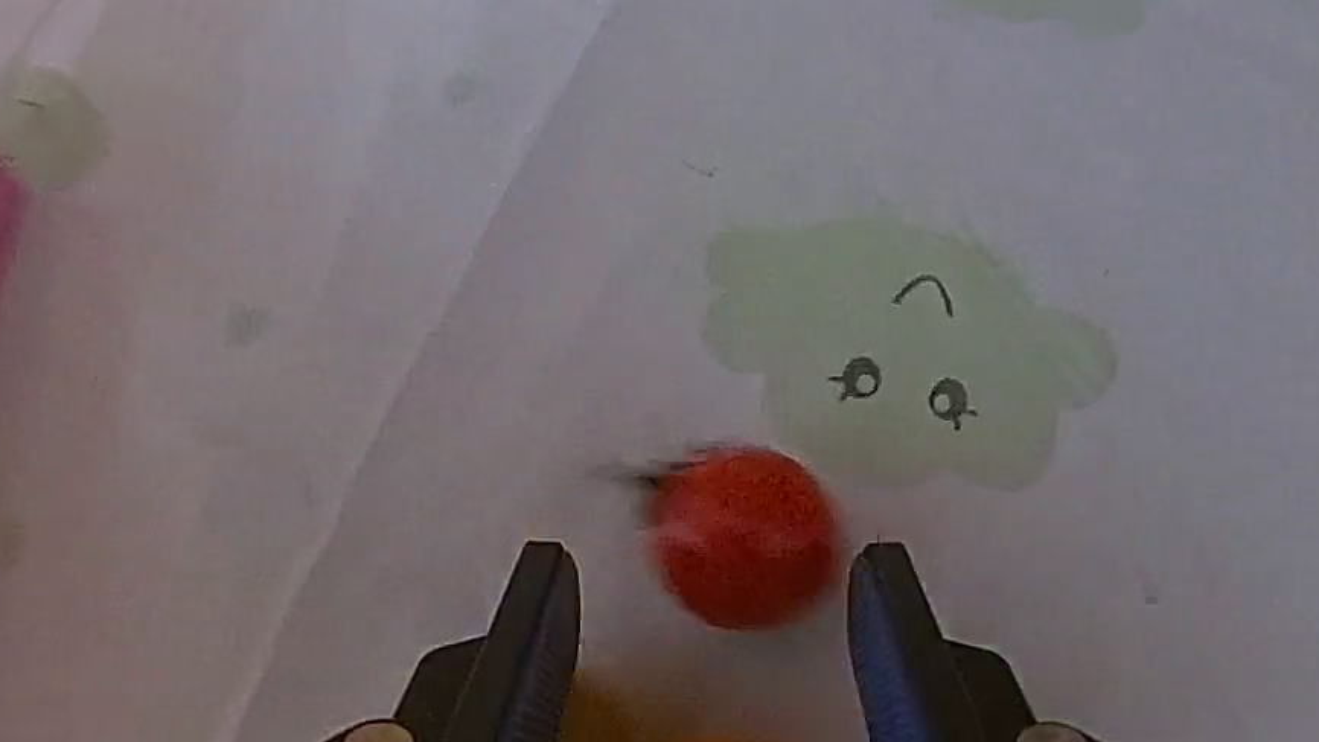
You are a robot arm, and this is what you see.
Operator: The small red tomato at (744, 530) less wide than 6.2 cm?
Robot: Yes
